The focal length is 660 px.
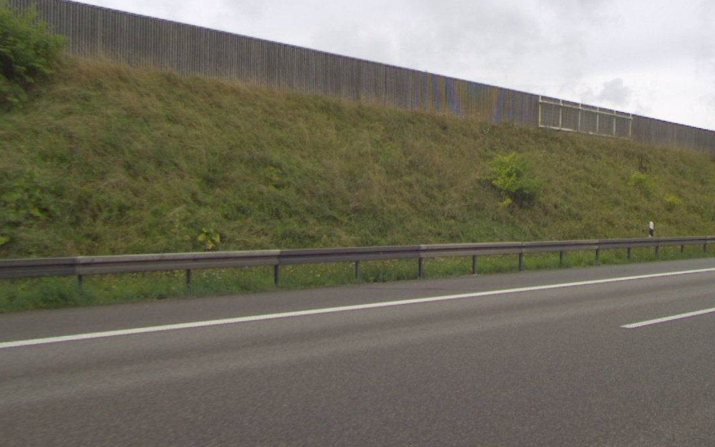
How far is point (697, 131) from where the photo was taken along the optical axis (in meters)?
51.3

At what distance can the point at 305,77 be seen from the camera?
95.0 feet

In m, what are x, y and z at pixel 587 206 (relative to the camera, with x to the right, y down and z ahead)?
(10.63, -0.77, 29.99)

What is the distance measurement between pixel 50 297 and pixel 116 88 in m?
12.3

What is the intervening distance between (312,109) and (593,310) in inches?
702

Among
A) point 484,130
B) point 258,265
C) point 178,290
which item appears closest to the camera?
point 178,290

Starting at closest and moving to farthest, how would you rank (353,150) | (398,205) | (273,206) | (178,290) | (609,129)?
(178,290), (273,206), (398,205), (353,150), (609,129)

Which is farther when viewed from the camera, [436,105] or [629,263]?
[436,105]

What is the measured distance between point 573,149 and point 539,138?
7.32 feet

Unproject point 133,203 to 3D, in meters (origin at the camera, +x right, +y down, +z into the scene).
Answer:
(-5.62, -0.49, 17.09)

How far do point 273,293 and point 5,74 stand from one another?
40.1ft

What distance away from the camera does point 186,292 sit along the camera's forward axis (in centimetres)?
1261

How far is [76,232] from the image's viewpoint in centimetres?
1574

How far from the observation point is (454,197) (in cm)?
2504

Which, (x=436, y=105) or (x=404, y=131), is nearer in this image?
(x=404, y=131)

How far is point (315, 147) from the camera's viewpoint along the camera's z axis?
78.7 ft

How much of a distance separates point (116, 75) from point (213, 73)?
4761 millimetres

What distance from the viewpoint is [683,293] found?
12461 mm

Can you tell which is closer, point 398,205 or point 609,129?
point 398,205

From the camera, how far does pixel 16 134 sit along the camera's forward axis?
17.7m

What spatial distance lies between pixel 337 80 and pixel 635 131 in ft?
84.5

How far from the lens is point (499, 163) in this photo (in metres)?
28.2

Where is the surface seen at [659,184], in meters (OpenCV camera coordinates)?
(17.33, -2.16, 37.10)
